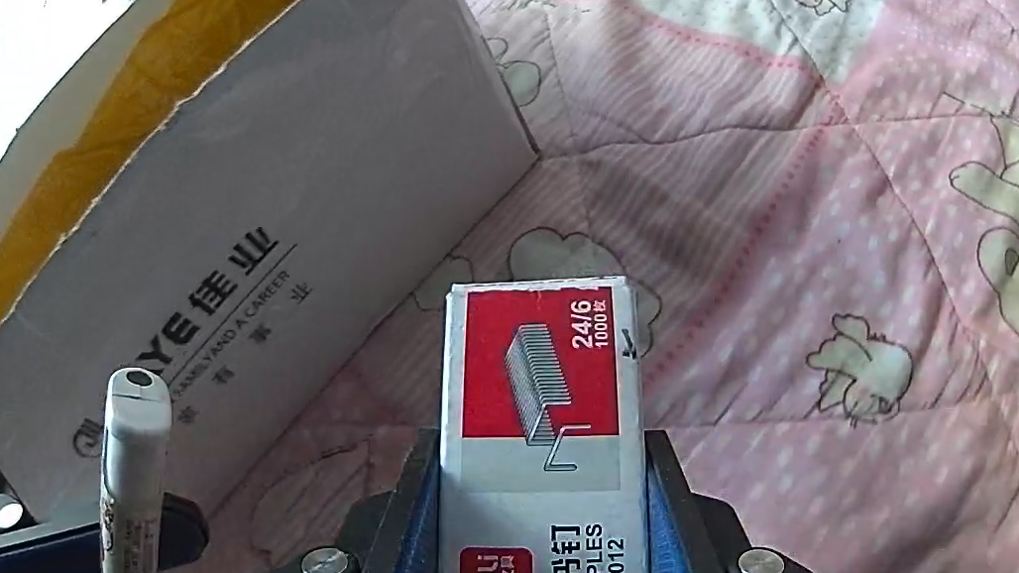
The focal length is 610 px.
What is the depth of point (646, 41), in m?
0.279
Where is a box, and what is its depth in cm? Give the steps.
Location: (540, 444)
Edges: (441, 463), (643, 461)
Span in pixels = sqrt((643 - 441)^2 + (463 - 461)^2) = 202 px
Physical span ≈ 3.7 cm
Distance = focal length * physical span / span in pixels = 610 * 3.7 / 202 = 11.2 cm
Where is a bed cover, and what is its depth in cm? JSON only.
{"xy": [964, 202], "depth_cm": 18.3}
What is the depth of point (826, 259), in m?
0.193
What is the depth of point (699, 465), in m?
0.175
